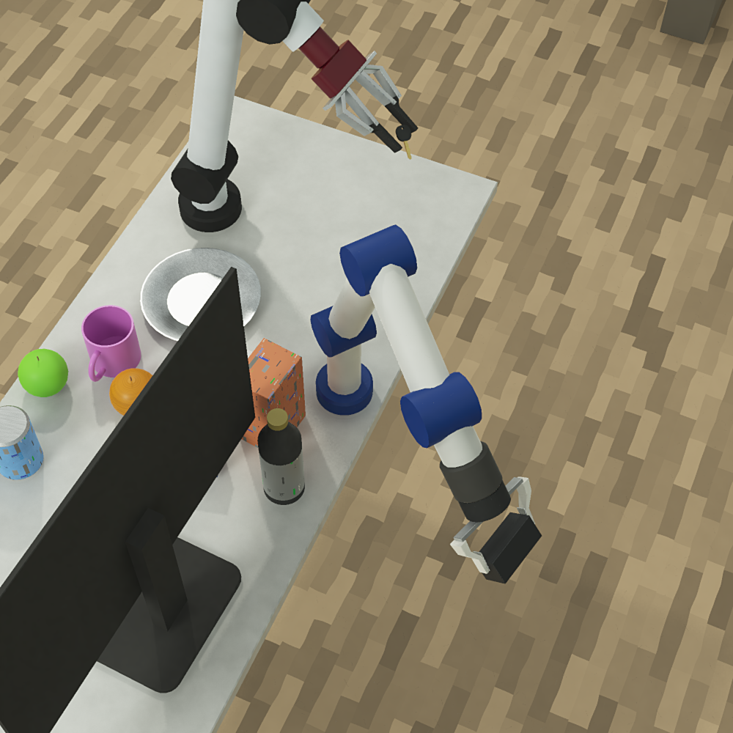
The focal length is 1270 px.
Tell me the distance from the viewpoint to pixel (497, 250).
Its depth is about 3.40 meters.
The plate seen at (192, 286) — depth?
About 2.22 meters.
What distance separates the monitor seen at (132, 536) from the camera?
The camera is 1.64 meters from the monitor seen at (132, 536).
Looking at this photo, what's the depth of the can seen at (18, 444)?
It's roughly 1.93 meters from the lens.
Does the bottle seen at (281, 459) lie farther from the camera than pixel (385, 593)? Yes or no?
no
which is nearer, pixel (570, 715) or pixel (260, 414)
The nearer one is pixel (260, 414).
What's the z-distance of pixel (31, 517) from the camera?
The depth is 1.97 meters.
